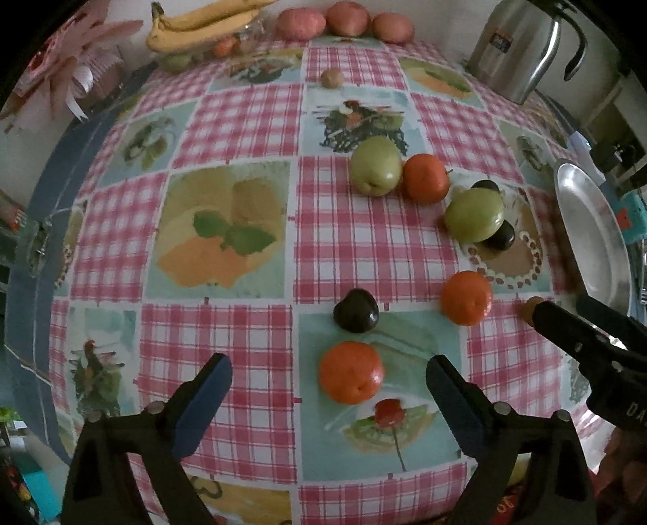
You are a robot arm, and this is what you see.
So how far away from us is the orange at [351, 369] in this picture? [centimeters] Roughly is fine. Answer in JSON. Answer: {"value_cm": 13}
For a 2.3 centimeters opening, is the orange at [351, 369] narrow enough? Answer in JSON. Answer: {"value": false}
